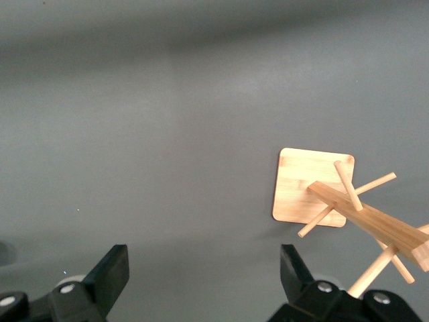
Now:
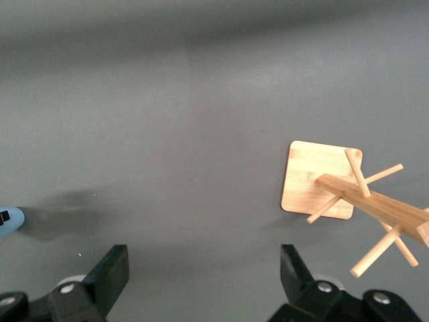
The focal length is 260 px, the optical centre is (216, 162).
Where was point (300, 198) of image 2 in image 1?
[292, 207]
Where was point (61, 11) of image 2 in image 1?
[36, 18]
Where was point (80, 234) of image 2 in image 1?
[65, 251]
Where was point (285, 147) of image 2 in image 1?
[275, 154]
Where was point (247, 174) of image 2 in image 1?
[237, 184]
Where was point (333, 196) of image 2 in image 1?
[325, 205]
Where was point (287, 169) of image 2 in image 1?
[278, 177]
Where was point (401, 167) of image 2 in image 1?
[394, 176]
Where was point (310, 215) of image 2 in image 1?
[302, 224]
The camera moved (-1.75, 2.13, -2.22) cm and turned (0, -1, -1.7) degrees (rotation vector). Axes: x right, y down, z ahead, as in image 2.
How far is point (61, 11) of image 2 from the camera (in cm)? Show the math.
Match in image 1: (36, 18)
Lens distortion: small
Corrected for the turn = (36, 18) rotated by (0, 1, 1.7) degrees = (47, 15)
Parallax in x = 47 - 61 = -14 px
Pixels from centre = 47 - 216 = -169 px
Depth = (focal length × move right - pixels from centre × move ahead) / parallax = (260 × (-1.75) - (-169) × (-2.22)) / (-14) = (-455 - 375.18) / (-14) = -830.18 / (-14) = 59.3 cm
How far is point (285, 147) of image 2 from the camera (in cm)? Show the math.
Match in image 1: (275, 154)
Lens distortion: small
Corrected for the turn = (275, 154) rotated by (0, 1, 1.7) degrees = (280, 156)
Parallax in y = 156 - 147 = 9 px, too small to triangulate
Depth ≈ 58.7 cm
